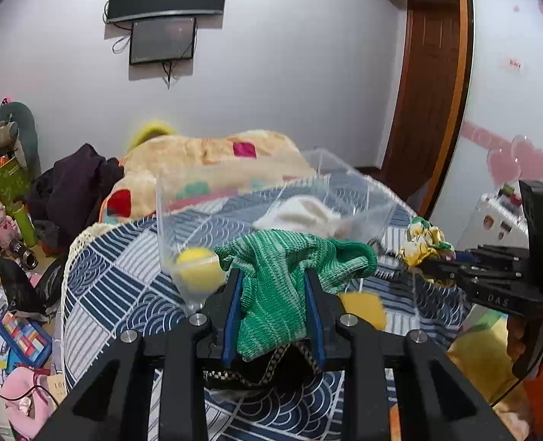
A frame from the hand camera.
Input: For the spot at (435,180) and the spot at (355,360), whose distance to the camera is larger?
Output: The spot at (435,180)
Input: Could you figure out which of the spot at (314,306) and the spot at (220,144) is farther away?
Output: The spot at (220,144)
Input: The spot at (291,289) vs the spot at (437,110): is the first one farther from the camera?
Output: No
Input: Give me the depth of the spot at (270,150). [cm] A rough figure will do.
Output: 85 cm
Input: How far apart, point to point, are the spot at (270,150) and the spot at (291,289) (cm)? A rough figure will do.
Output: 80 cm
